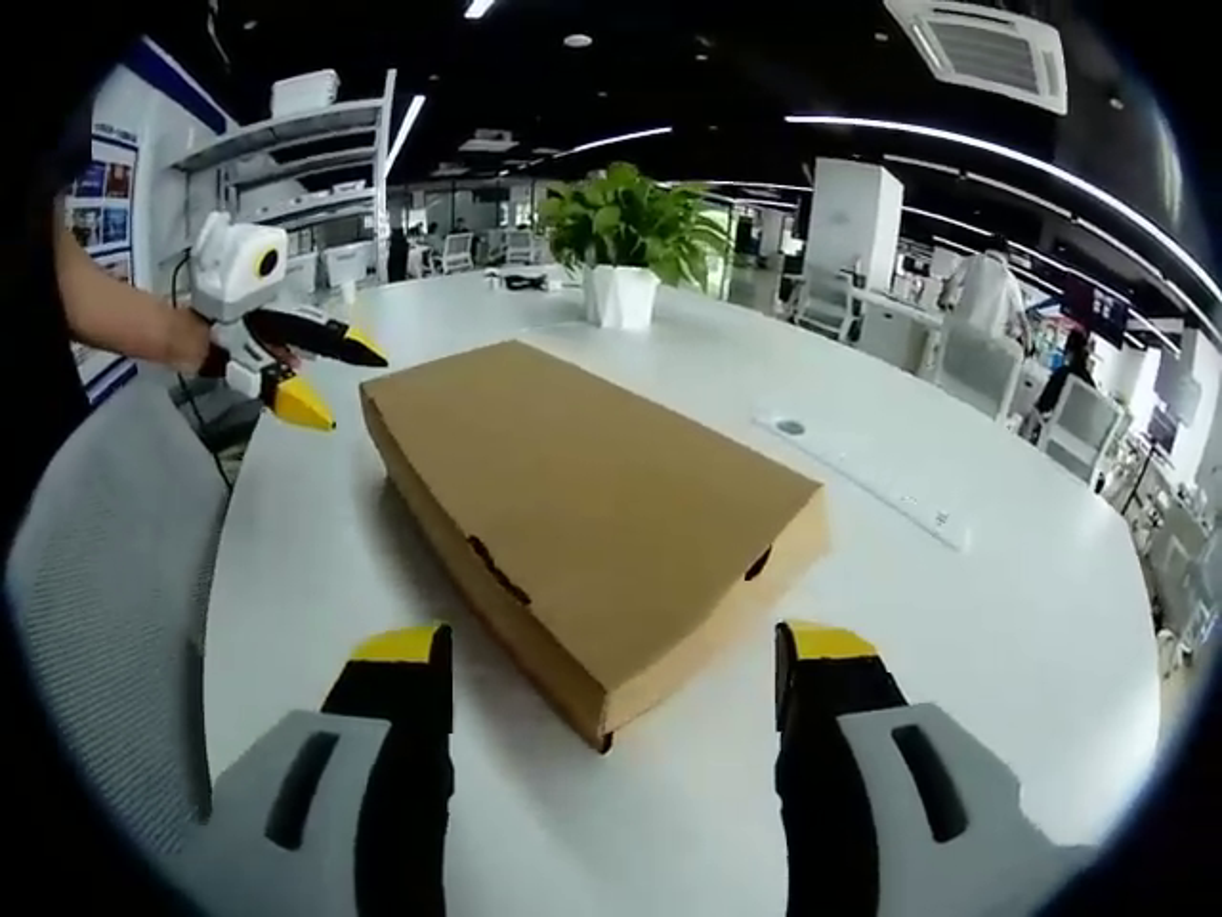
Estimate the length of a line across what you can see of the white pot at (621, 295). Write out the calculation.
Actual size ≈ 13.5 cm
Edge pixels: (585, 296), (654, 300)
Size in the image = √((654 − 585)² + (300 − 296)²) = 69 px
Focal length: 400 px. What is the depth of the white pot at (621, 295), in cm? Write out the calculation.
Depth = focal length × actual size ÷ size in the image = 400 × 13.5 ÷ 69 = 78.3 cm
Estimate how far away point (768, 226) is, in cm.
532.6
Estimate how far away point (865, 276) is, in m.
4.098
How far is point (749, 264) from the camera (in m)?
5.505
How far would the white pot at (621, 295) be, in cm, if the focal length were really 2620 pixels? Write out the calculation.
Depth = focal length × actual size ÷ size in the image = 2620 × 13.5 ÷ 69 = 512.6 cm
